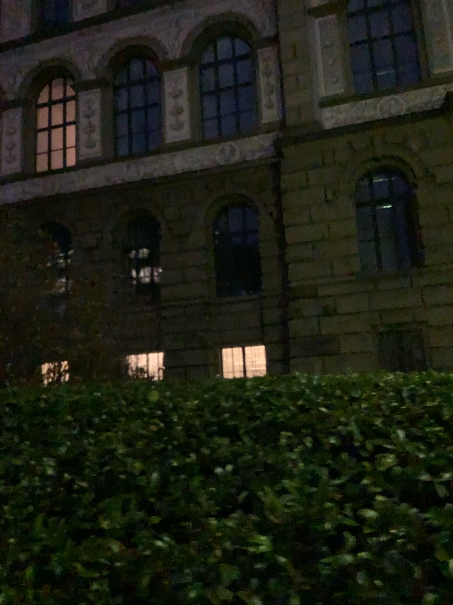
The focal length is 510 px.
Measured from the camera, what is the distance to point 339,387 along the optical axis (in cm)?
215

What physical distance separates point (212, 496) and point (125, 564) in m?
0.31

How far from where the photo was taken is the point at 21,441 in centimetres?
200

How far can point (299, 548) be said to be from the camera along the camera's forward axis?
1.35m

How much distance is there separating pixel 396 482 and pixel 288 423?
0.51 m

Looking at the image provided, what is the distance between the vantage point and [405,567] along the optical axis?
122 centimetres

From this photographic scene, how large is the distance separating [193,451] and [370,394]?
0.75 m

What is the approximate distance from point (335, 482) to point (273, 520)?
0.23 metres

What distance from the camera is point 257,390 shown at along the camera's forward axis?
2271mm

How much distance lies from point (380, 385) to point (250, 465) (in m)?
0.75

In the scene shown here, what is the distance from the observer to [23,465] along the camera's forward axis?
71.7 inches

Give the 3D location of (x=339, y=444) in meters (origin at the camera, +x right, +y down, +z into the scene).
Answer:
(0.40, 0.52, 1.77)

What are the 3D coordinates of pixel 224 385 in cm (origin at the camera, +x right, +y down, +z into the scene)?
(-1, 43, 244)

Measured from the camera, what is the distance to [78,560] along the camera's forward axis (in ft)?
4.61

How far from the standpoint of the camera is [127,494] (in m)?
1.64

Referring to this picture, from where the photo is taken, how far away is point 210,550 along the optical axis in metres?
1.35

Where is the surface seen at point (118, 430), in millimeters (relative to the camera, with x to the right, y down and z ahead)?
(-405, 504, 1908)
